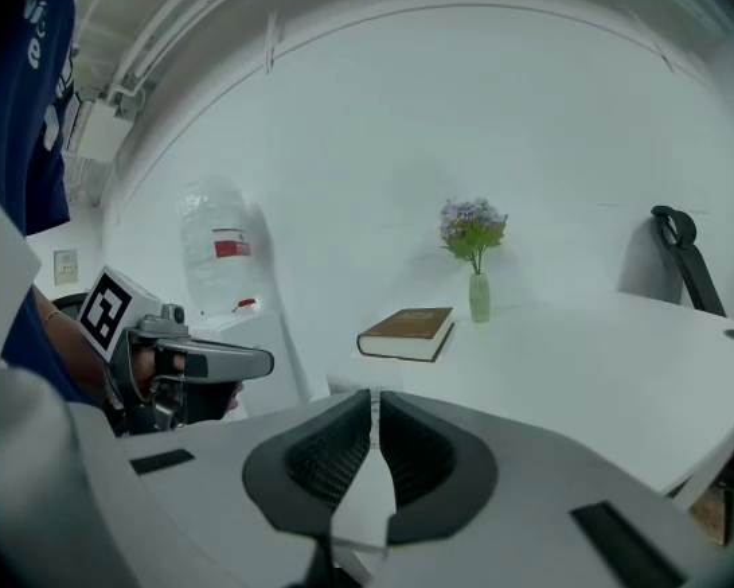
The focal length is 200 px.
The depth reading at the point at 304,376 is 85 centimetres.
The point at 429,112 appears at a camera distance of 54 centimetres.
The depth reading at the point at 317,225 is 72 centimetres.
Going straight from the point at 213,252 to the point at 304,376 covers 62 centimetres.
